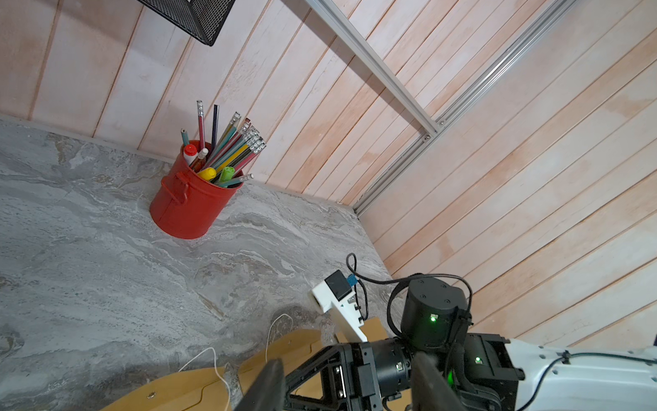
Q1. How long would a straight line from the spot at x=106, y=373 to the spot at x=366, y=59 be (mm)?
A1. 605 millimeters.

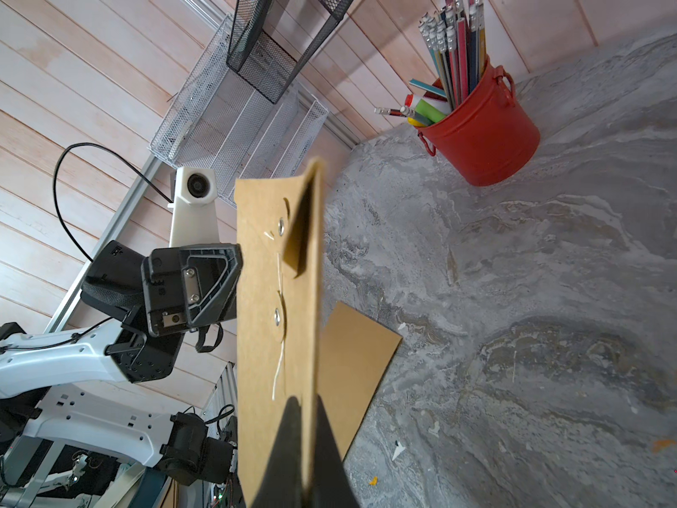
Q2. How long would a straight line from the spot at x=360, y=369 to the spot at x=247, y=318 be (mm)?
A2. 259 millimeters.

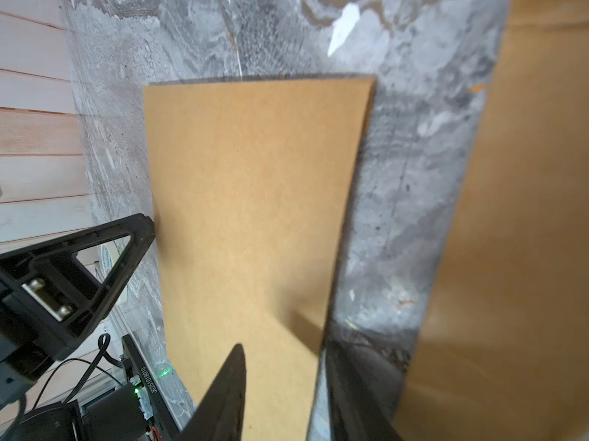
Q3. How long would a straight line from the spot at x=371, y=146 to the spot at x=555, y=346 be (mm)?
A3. 59 millimeters.

